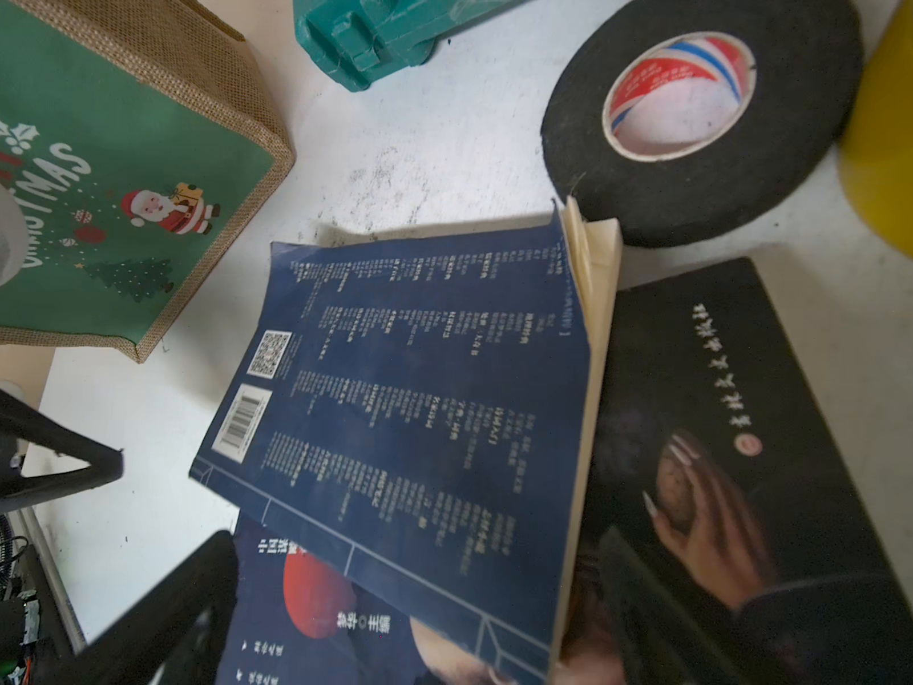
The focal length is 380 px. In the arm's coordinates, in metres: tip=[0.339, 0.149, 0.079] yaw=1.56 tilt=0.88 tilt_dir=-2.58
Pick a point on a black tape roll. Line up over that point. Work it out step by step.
Black tape roll: pixel (688, 198)
Spot straight below the gripper: (465, 530)
Error right in the image ≈ 0.071 m
Error up in the image ≈ 0.097 m
Image right, in the arm's axes = (cos(yaw), sin(yaw)) = (cos(1.56), sin(1.56)) = (0.011, 1.000)
Image up, in the arm's axes = (-sin(yaw), cos(yaw)) = (-1.000, 0.011)
Move = error right × image right + error up × image up = 0.071 × (0.011, 1.000) + 0.097 × (-1.000, 0.011) = (-0.096, 0.072) m
Target = tip + move = (0.339, 0.149) + (-0.096, 0.072) = (0.243, 0.221) m
Length of the move = √((-0.096)² + 0.072²) = 0.120 m
Lined up before moving (within 0.02 m)? 0.120 ≥ 0.02, so no
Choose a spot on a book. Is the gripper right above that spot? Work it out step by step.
Book: pixel (399, 436)
Spot straight below the gripper: (465, 530)
Error right in the image ≈ -0.029 m
Error up in the image ≈ 0.027 m
Image right, in the arm's axes = (cos(yaw), sin(yaw)) = (cos(1.56), sin(1.56)) = (0.011, 1.000)
Image up, in the arm's axes = (-sin(yaw), cos(yaw)) = (-1.000, 0.011)
Move = error right × image right + error up × image up = -0.029 × (0.011, 1.000) + 0.027 × (-1.000, 0.011) = (-0.027, -0.029) m
Target = tip + move = (0.339, 0.149) + (-0.027, -0.029) = (0.312, 0.120) m
Length of the move = √((-0.027)² + (-0.029)²) = 0.040 m
Lined up (within 0.02 m)? 0.040 ≥ 0.02, so no
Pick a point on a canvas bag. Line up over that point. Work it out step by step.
Canvas bag: pixel (110, 105)
Spot straight below the gripper: (465, 530)
Error right in the image ≈ -0.189 m
Error up in the image ≈ 0.197 m
Image right, in the arm's axes = (cos(yaw), sin(yaw)) = (cos(1.56), sin(1.56)) = (0.011, 1.000)
Image up, in the arm's axes = (-sin(yaw), cos(yaw)) = (-1.000, 0.011)
Move = error right × image right + error up × image up = -0.189 × (0.011, 1.000) + 0.197 × (-1.000, 0.011) = (-0.199, -0.187) m
Target = tip + move = (0.339, 0.149) + (-0.199, -0.187) = (0.140, -0.038) m
Length of the move = √((-0.199)² + (-0.187)²) = 0.273 m
Lined up before moving (within 0.02 m)? 0.273 ≥ 0.02, so no
